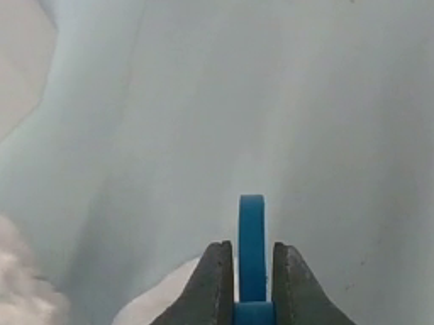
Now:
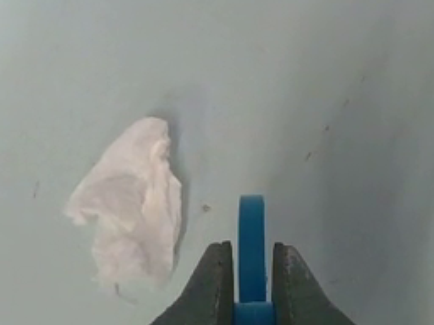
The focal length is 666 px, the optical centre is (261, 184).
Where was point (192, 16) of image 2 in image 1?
[235, 159]
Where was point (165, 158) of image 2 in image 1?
hidden
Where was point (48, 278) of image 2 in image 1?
out of view
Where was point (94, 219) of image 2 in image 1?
out of view
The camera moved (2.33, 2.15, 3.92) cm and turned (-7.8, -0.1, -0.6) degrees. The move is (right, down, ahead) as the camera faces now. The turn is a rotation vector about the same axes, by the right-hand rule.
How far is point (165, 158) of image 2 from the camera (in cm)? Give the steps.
Same point in image 1: hidden, so can't triangulate
Depth ≈ 33.8 cm
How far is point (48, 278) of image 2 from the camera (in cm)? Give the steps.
Same point in image 1: out of view, so can't triangulate
Depth ≈ 34.8 cm
